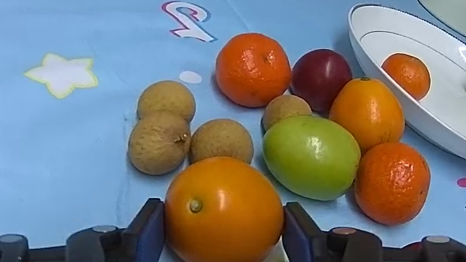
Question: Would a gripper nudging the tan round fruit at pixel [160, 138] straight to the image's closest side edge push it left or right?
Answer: left

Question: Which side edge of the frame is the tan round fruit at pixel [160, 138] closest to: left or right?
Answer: left

